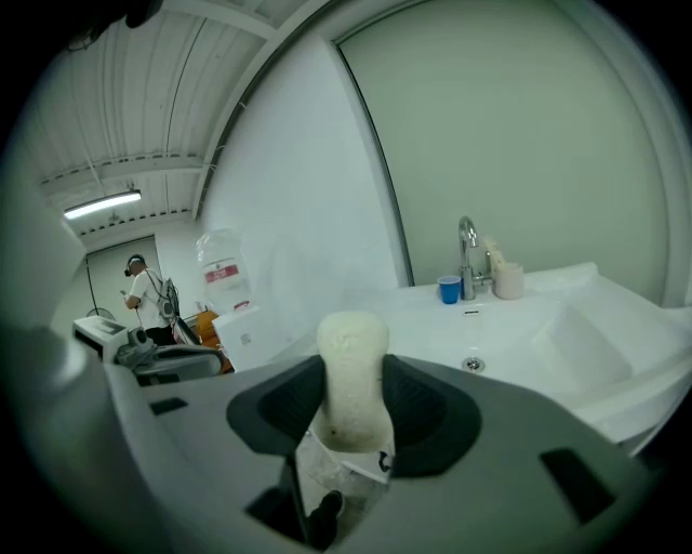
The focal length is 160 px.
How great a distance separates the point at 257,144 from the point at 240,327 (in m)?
1.33

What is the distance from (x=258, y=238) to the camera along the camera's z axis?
1226 millimetres

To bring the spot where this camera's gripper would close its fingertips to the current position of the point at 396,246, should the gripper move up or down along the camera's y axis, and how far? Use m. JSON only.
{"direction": "up", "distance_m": 0.175}

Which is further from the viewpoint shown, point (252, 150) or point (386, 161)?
point (252, 150)

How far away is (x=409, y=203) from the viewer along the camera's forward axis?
659mm

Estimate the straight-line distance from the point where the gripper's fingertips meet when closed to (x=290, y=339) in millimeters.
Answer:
1428

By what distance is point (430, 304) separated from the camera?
0.52m

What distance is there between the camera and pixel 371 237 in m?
0.66

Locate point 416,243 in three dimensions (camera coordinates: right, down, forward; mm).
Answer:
(300, -138, 684)

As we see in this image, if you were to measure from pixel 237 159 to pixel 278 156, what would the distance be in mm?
818

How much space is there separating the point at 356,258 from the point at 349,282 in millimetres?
132

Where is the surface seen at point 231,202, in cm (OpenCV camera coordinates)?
(-125.0, -77.6, 144.8)

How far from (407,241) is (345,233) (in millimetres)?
282

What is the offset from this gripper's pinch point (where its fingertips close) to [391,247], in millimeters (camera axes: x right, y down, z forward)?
(179, -165, 528)

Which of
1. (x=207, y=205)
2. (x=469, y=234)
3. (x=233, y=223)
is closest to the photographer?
(x=469, y=234)

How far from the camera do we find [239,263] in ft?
2.84

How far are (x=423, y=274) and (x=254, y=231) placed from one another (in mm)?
1303

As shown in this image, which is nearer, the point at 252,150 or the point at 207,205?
the point at 252,150

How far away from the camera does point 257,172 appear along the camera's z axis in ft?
3.42

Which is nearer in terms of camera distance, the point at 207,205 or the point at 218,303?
the point at 218,303

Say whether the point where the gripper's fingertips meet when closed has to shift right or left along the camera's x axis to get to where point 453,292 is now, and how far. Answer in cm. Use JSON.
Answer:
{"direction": "right", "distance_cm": 33.1}

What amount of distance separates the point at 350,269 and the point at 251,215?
3.504ft

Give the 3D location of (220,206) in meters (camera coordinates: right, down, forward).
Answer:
(-1.689, -0.909, 1.725)

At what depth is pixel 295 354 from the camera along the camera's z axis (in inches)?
15.76

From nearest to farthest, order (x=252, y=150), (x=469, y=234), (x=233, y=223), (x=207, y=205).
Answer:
(x=469, y=234) → (x=252, y=150) → (x=233, y=223) → (x=207, y=205)

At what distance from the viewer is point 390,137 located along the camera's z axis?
2.024 feet

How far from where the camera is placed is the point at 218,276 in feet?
2.48
